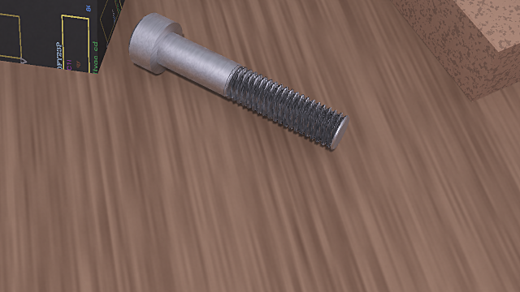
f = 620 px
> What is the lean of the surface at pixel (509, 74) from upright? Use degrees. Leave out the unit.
0
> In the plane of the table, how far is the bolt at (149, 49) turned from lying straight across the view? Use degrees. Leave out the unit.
31
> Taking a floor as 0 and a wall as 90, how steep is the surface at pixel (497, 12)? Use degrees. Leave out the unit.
0
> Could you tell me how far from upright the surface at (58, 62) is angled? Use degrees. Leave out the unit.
36
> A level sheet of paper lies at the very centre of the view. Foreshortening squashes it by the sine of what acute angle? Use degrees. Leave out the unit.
60
